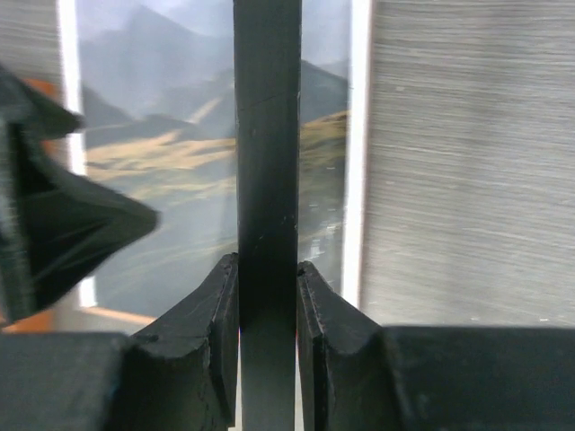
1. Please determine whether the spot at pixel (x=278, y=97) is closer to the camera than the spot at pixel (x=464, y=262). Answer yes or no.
yes
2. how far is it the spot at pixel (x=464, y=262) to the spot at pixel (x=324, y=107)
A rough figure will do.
About 162 mm, straight-line.
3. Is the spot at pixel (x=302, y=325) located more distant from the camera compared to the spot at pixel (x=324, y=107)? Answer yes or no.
no
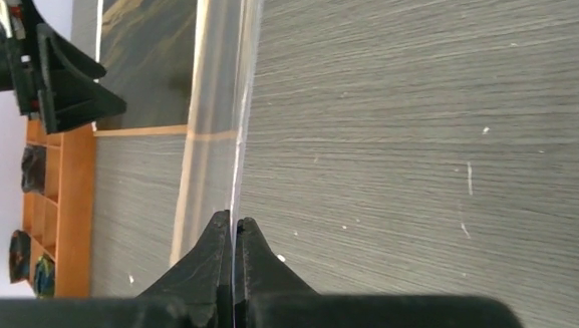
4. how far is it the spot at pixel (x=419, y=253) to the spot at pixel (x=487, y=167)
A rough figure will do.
About 58 mm, straight-line.
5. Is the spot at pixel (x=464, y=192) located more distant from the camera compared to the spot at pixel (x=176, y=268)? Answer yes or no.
yes
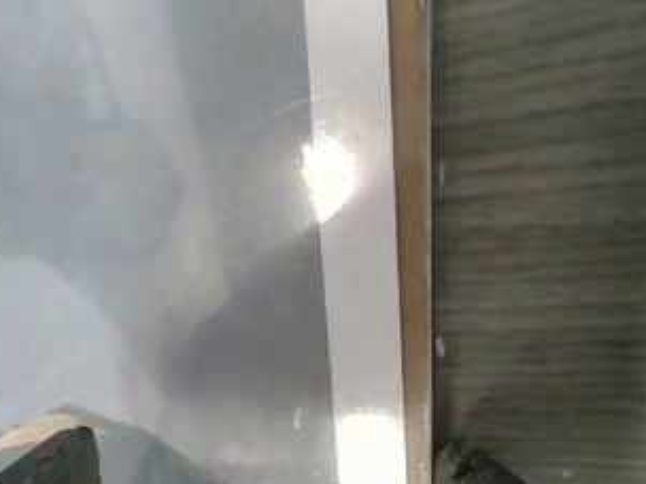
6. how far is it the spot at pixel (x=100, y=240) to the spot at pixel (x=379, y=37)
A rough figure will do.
About 59 mm, straight-line.
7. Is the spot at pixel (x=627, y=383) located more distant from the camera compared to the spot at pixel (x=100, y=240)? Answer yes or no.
no
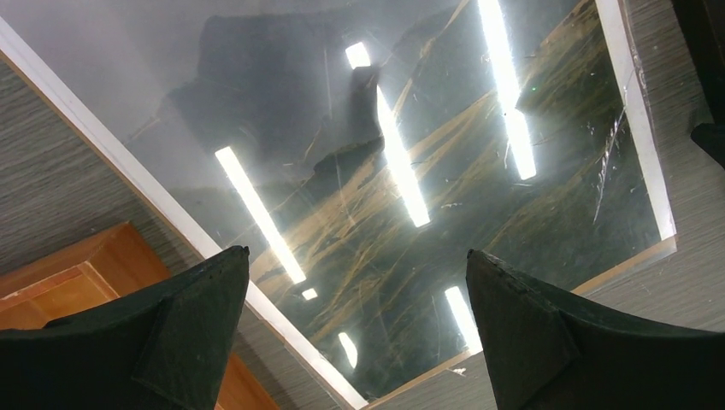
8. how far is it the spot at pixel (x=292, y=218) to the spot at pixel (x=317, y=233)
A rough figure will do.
About 20 mm, straight-line.
